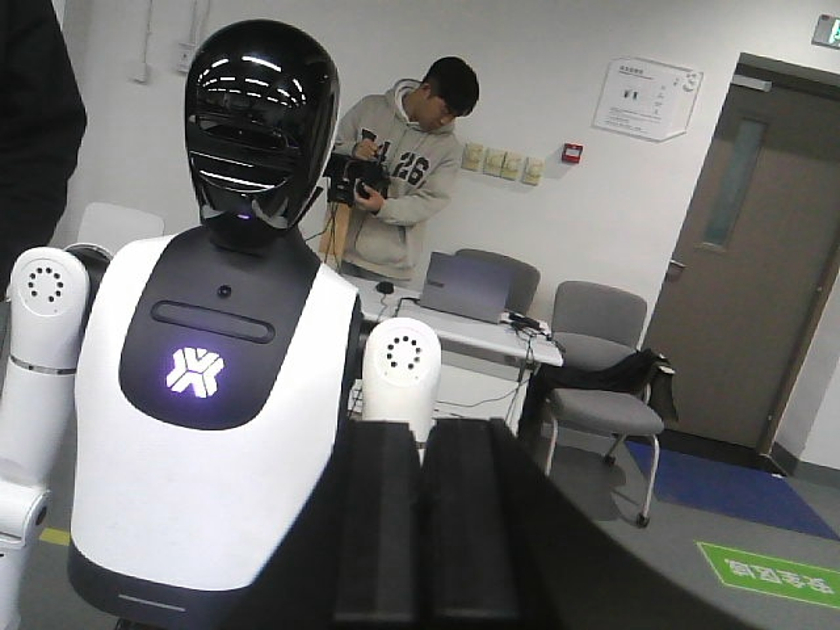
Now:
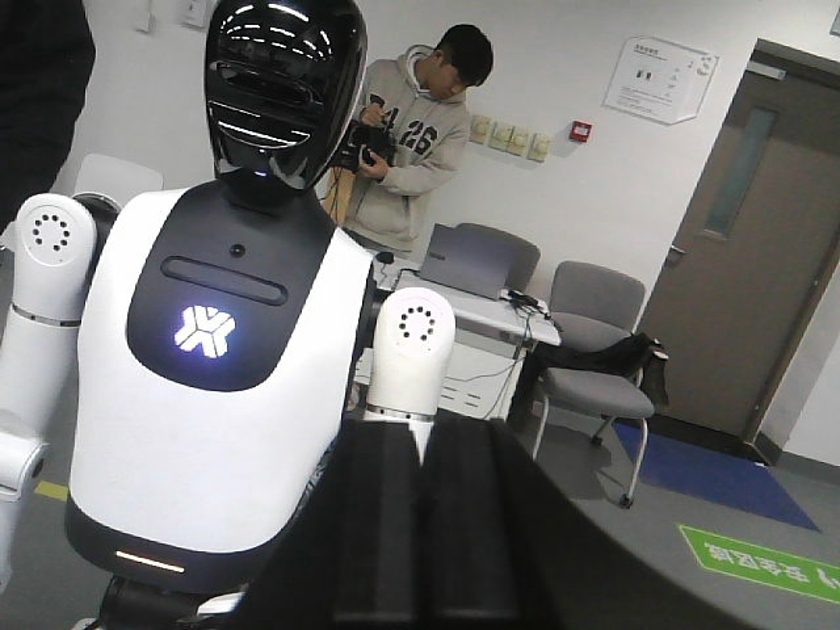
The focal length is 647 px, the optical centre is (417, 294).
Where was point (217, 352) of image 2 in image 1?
[207, 392]
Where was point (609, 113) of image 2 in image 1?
[599, 134]
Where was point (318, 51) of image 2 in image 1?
[291, 98]
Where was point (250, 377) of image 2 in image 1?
[241, 414]
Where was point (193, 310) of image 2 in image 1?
[183, 352]
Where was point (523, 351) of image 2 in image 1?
[526, 373]
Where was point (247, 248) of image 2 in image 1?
[233, 289]
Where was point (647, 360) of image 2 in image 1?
[654, 375]
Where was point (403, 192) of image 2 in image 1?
[399, 222]
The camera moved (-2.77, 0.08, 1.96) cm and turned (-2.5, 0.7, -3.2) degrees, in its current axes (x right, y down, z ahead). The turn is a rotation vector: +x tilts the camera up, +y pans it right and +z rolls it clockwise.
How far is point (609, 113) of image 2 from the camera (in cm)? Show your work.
In image 1: (599, 134)
Lens distortion: small
Corrected for the turn = (599, 134) rotated by (2.5, -0.7, 3.2) degrees = (602, 115)
Parallax in x = 602 - 609 = -7 px, too small to triangulate
Estimated depth ≈ 329.5 cm
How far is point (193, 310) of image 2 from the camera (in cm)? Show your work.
In image 1: (183, 352)
Lens distortion: small
Corrected for the turn = (183, 352) rotated by (2.5, -0.7, 3.2) degrees = (173, 310)
Parallax in x = 173 - 193 = -20 px
Pixels from centre = 173 - 417 = -244 px
Depth = (focal length · move right - pixels from centre · move ahead) / parallax = (647 · (-2.77) - (-244) · 1.96) / (-20) = (-1792.19 - (-478.24)) / (-20) = -1313.95 / (-20) = 65.7 cm
